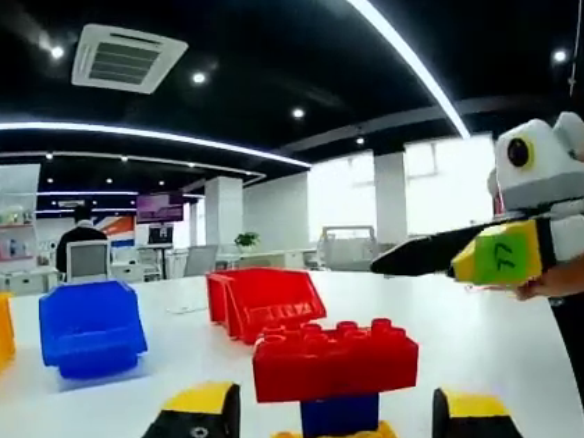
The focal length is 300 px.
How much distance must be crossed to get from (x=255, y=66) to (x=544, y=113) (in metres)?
3.779

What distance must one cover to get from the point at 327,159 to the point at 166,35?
13.293 feet

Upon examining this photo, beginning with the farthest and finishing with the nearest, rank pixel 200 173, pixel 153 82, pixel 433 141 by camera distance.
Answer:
pixel 200 173 > pixel 433 141 > pixel 153 82

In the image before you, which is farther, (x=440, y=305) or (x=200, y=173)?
(x=200, y=173)

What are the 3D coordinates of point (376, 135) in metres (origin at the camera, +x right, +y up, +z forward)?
(1.373, 1.427, 4.658)

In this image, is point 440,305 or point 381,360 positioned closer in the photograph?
point 381,360

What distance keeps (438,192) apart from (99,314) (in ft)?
15.477

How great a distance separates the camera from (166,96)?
3200mm

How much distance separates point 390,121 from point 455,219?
1787mm

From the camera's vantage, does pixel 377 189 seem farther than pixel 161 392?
Yes

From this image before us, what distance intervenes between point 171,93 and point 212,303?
350.7 cm

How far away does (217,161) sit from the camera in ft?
17.907

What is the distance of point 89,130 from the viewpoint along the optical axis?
3.175m

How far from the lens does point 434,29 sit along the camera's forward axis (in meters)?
2.105

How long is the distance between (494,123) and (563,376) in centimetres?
468.1

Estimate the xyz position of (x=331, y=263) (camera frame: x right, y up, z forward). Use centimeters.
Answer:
(31.1, -35.0, 227.8)

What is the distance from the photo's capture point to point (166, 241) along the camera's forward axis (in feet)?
10.626

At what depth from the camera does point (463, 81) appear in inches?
112.44

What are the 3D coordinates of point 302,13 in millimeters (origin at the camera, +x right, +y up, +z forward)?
(30, 1820, 2118)

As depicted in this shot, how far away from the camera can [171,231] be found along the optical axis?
10.713 feet

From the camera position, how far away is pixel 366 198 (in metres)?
4.987

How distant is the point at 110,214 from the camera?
5.626 m

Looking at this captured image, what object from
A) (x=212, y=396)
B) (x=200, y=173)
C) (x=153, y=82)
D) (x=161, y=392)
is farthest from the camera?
(x=200, y=173)
